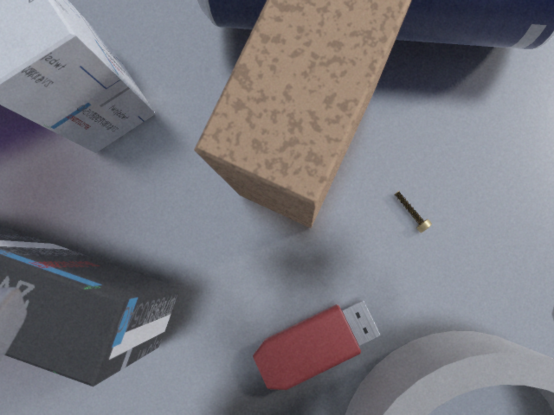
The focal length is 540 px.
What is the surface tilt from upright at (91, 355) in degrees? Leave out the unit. 90
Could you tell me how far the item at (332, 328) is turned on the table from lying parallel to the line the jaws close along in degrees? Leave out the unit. 26
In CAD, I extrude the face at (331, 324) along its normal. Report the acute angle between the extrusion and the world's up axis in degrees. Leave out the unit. 0
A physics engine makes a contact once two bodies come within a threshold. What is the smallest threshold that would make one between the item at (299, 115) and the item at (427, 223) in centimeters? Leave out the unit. 2.3
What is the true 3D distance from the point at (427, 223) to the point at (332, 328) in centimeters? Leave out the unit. 5.3
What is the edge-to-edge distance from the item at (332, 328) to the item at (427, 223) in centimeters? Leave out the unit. 3.4
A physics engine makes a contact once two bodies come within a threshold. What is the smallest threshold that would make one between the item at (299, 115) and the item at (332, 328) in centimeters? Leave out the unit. 3.0
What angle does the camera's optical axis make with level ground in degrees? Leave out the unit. 84
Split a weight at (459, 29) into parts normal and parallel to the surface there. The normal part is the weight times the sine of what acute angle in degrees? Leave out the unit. 6
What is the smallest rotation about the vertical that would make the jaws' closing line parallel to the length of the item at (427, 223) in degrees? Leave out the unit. 51
